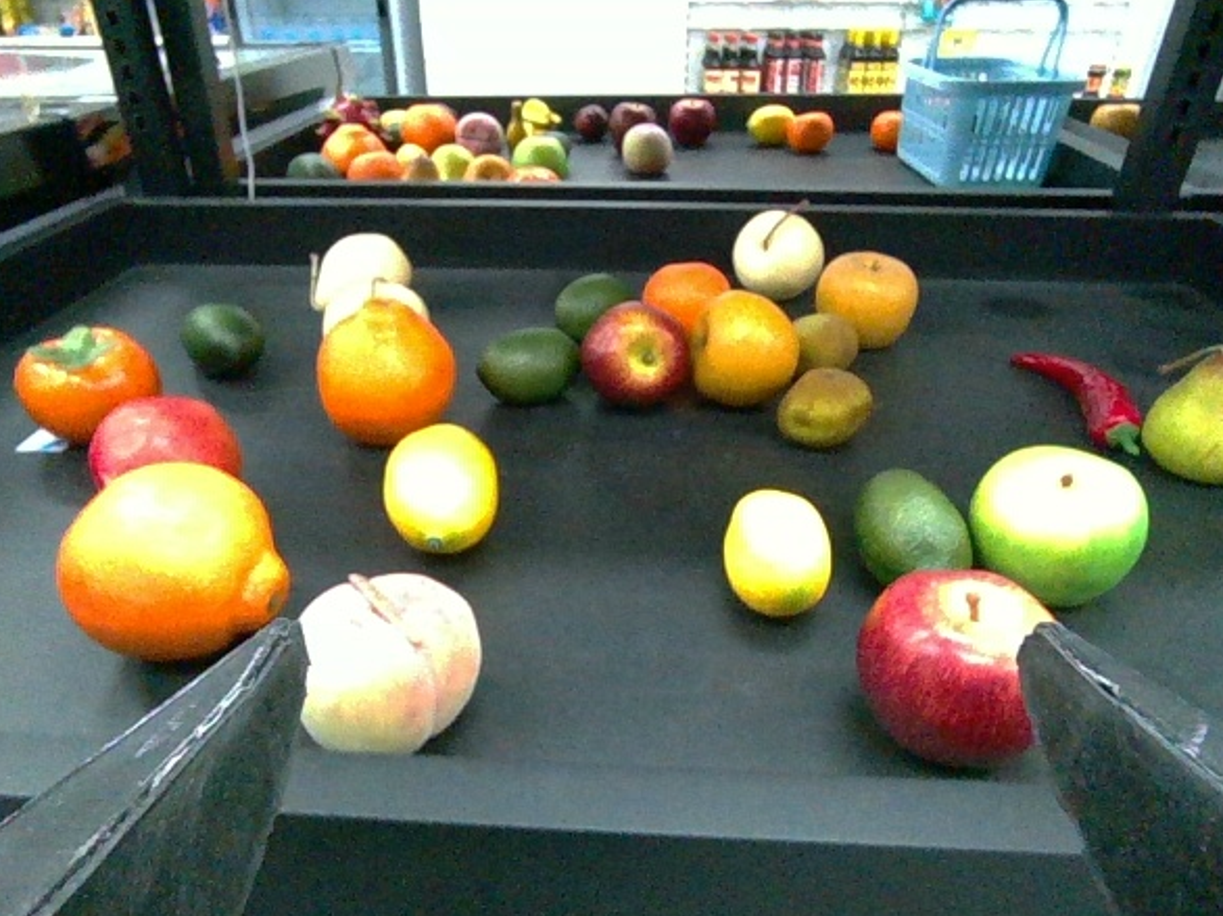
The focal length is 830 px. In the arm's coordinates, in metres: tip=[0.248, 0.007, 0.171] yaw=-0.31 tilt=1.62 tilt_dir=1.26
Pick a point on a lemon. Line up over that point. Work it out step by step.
Lemon: pixel (777, 551)
Going straight down, the gripper lands: below the image
Error right in the image ≈ 0.081 m
Error up in the image ≈ 0.278 m
Image right, in the arm's axes = (cos(yaw), sin(yaw)) = (cos(-0.31), sin(-0.31)) = (0.952, -0.305)
Image up, in the arm's axes = (-sin(yaw), cos(yaw)) = (0.305, 0.952)
Move = error right × image right + error up × image up = 0.081 × (0.952, -0.305) + 0.278 × (0.305, 0.952) = (0.162, 0.240) m
New position = tip + move = (0.248, 0.007) + (0.162, 0.240) = (0.410, 0.247) m
Distance to move = √(0.162² + 0.240²) = 0.290 m
Lined up to begin with (within 0.02 m)? 0.290 ≥ 0.02, so no
